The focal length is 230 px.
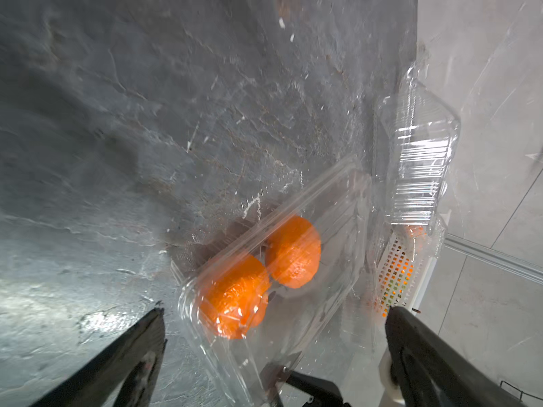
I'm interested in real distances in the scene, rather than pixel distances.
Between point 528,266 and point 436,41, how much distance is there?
726 millimetres

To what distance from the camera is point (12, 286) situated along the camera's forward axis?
0.109 m

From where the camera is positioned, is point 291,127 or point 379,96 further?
point 379,96

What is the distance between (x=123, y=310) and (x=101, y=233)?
0.053m

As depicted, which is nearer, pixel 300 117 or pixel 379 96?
pixel 300 117

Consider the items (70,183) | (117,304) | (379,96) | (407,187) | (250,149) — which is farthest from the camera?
(379,96)

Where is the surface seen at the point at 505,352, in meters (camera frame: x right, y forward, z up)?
(0.653, 0.633, -0.388)

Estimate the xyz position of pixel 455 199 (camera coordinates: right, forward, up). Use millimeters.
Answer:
(529, 640, 11)

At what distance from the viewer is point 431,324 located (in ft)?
2.425

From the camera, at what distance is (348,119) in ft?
0.903

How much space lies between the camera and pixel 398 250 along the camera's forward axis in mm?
583

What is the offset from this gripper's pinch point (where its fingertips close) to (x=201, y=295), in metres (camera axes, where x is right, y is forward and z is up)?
(-0.056, 0.081, -0.019)

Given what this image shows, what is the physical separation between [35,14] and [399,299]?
2.106 feet

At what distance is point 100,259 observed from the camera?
13.1 centimetres

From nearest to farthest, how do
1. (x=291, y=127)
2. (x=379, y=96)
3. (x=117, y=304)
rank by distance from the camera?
(x=117, y=304) < (x=291, y=127) < (x=379, y=96)

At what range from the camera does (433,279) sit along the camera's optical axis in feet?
2.597

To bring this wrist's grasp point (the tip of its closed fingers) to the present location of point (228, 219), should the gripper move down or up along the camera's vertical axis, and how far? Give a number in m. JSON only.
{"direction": "up", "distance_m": 0.035}

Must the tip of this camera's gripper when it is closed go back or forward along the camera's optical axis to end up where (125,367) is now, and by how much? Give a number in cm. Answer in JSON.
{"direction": "back", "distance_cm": 2.2}

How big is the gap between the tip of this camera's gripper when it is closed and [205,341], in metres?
0.145

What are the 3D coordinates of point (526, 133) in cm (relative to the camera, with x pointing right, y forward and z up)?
(46.2, 39.4, 11.9)

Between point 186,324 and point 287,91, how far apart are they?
0.652ft

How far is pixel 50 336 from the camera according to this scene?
0.411 feet

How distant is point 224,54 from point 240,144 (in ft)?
0.184

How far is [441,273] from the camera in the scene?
78.4 cm

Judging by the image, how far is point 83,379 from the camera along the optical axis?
6.3 centimetres

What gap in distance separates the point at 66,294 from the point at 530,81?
59.2 cm

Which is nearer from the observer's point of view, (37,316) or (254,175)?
(37,316)
